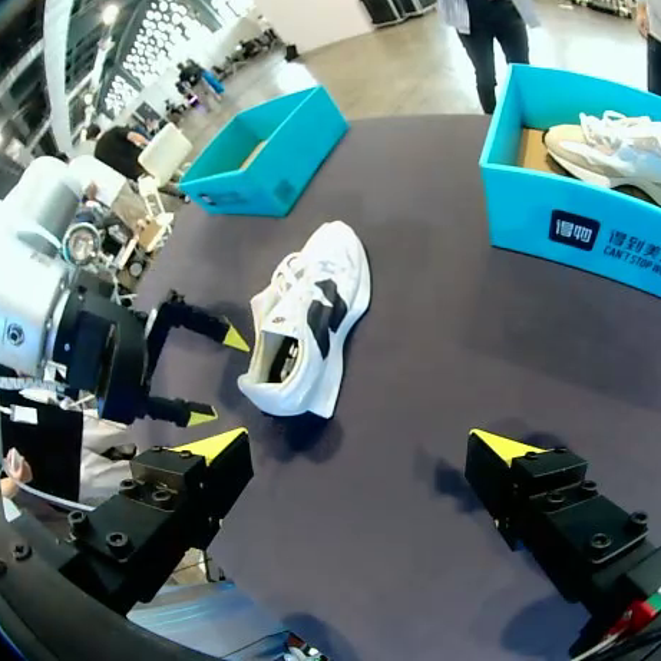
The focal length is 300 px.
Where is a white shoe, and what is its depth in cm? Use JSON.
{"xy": [304, 317], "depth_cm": 34.1}
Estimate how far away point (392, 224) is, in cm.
45.6
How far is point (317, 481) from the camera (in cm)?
35.4
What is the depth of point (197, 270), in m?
0.671
